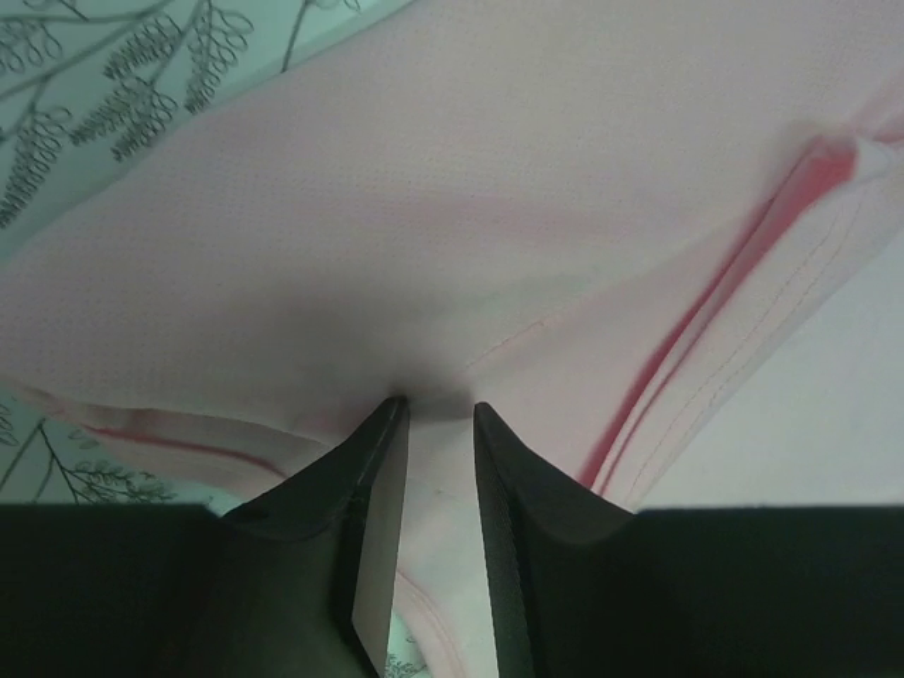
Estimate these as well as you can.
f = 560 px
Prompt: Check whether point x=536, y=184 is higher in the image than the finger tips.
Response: Yes.

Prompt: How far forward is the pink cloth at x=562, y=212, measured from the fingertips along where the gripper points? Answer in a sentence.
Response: In the gripper's forward direction, the gap from the tips to the pink cloth measures 29mm.

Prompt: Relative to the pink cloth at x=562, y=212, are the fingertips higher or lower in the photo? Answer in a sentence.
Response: In the photo, the fingertips appear lower than the pink cloth at x=562, y=212.

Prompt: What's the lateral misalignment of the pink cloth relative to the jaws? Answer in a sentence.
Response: The left-right offset of the pink cloth with respect to the end effector is 31mm right.

